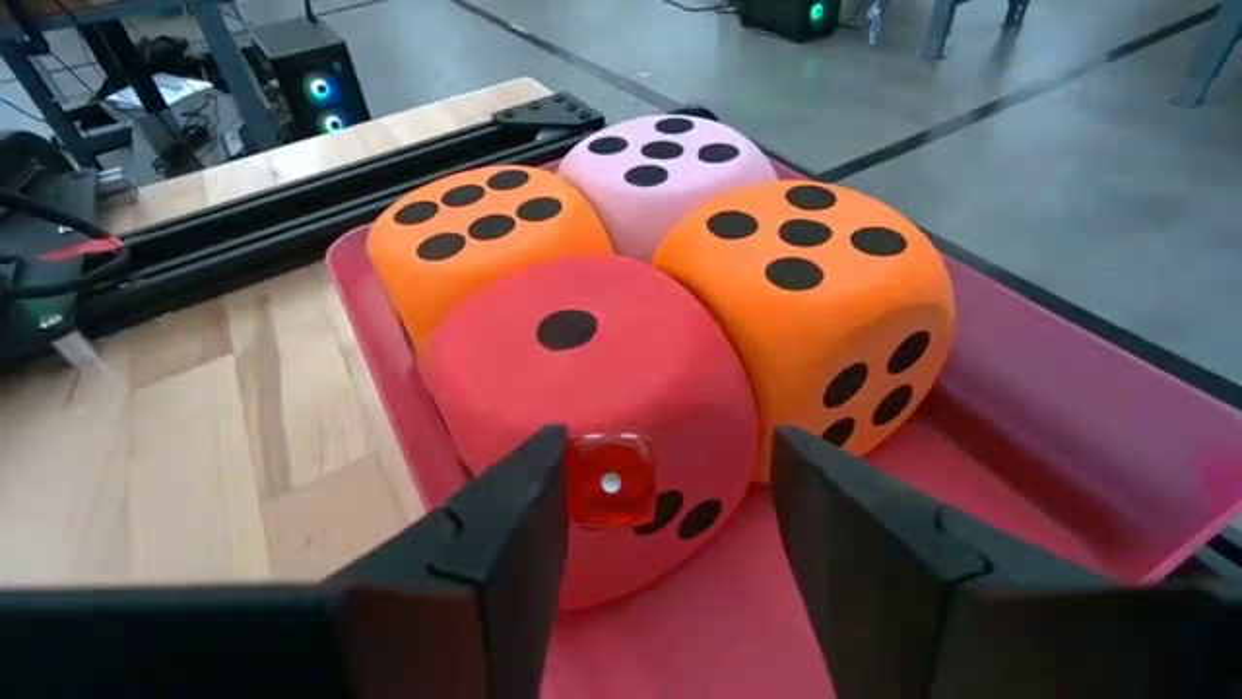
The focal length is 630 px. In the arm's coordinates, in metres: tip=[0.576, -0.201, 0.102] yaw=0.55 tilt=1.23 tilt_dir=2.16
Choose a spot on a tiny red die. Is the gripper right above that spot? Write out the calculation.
Tiny red die: at (606, 482)
Spot straight below the gripper: below the image
Offset right in the image ≈ -0.013 m
Offset up in the image ≈ -0.006 m, after correcting for the viewing angle (in raw pixels, the point is above the landing spot)
Image right, in the arm's axes = (cos(yaw), sin(yaw)) = (cos(0.55), sin(0.55)) = (0.853, 0.523)
Image up, in the arm's axes = (-sin(yaw), cos(yaw)) = (-0.523, 0.853)
Move = offset right × image right + offset up × image up = -0.013 × (0.853, 0.523) + (-0.006) × (-0.523, 0.853) = (-0.008, -0.012) m
Goal = tip + move = (0.576, -0.201) + (-0.008, -0.012) = (0.568, -0.213) m
Distance to move = √((-0.008)² + (-0.012)²) = 0.014 m
Lined up (within 0.02 m)? 0.014 < 0.02, so yes
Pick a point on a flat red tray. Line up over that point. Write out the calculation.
Flat red tray: at (1050, 420)
Spot straight below the gripper: below the image
Offset right in the image ≈ 0.125 m
Offset up in the image ≈ 0.071 m
Image right, in the arm's axes = (cos(yaw), sin(yaw)) = (cos(0.55), sin(0.55)) = (0.853, 0.523)
Image up, in the arm's axes = (-sin(yaw), cos(yaw)) = (-0.523, 0.853)
Move = offset right × image right + offset up × image up = 0.125 × (0.853, 0.523) + 0.071 × (-0.523, 0.853) = (0.069, 0.126) m
Goal = tip + move = (0.576, -0.201) + (0.069, 0.126) = (0.645, -0.075) m
Distance to move = √(0.069² + 0.126²) = 0.144 m
Already lined up (within 0.02 m)? 0.144 ≥ 0.02, so no
